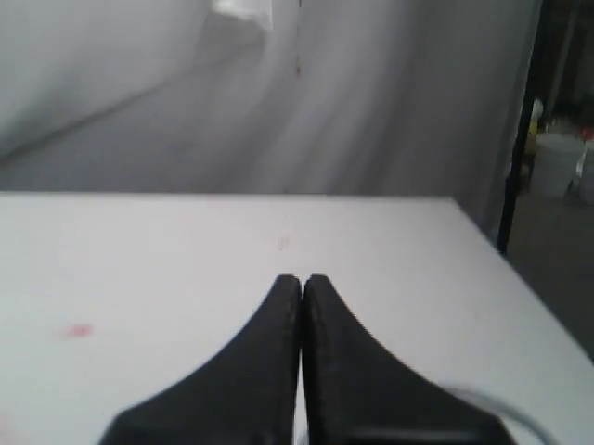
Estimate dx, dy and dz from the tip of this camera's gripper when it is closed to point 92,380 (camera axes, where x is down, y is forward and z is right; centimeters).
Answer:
(11.1, 25.7, -16.8)

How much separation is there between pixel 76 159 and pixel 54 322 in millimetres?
575

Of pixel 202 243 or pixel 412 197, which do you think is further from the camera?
pixel 412 197

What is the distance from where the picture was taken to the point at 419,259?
0.576 m

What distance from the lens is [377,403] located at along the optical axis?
0.197ft

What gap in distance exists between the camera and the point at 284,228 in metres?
0.629

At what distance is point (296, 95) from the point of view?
0.939 metres

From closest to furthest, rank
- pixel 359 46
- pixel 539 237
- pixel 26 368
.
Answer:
pixel 26 368 < pixel 359 46 < pixel 539 237

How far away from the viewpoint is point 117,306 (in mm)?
463

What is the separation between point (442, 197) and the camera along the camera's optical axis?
1.024 meters

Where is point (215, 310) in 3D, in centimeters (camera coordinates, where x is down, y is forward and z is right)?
(10.9, 46.5, -8.1)

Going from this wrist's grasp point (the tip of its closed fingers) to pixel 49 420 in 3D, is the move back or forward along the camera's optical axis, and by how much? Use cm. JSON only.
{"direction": "forward", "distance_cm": 22.1}

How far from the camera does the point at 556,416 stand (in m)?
0.369

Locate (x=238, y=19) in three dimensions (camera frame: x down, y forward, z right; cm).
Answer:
(-34.6, 86.3, -10.8)

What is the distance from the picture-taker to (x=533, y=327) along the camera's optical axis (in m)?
0.468

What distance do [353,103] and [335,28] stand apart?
15.0 centimetres

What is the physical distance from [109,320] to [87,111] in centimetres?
57.7

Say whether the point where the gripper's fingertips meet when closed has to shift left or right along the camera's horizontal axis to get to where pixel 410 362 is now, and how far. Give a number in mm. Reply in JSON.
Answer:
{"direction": "right", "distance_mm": 102}

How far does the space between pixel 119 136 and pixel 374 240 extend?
1.917ft

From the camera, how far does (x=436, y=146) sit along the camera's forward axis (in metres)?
0.981

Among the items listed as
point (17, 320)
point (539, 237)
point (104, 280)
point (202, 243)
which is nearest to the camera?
point (17, 320)

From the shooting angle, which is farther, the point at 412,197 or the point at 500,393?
the point at 412,197

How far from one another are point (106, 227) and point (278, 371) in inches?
23.13

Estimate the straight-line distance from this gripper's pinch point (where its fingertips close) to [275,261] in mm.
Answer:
433

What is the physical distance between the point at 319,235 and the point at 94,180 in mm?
568

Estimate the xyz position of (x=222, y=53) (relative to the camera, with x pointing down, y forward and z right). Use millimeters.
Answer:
(-289, 886, -142)

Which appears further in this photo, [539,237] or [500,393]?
[539,237]
